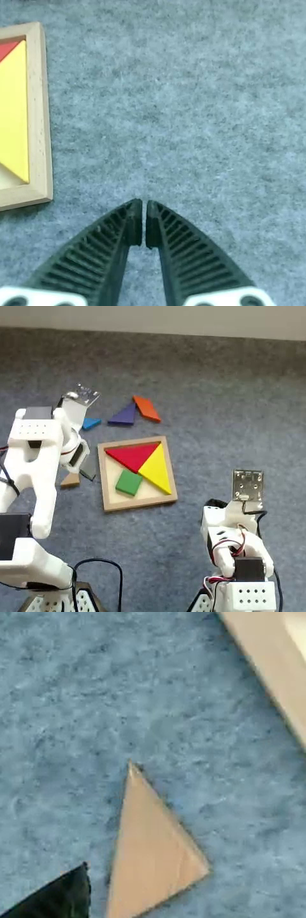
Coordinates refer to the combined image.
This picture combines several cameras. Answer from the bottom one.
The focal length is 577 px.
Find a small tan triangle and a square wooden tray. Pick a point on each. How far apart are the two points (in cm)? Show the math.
Small tan triangle: pixel (148, 851), depth: about 14.9 cm
Square wooden tray: pixel (287, 685), depth: about 13.2 cm
Difference in the image plane: about 5.0 cm
Depth difference = 14.9 - 13.2 = 1.7 cm
Distance = sqrt(difference in the image plane^2 + depth difference^2) = sqrt(5.0^2 + 1.7^2) = 5.3 cm
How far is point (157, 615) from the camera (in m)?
0.136
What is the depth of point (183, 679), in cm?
14.1
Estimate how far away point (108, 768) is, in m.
0.150
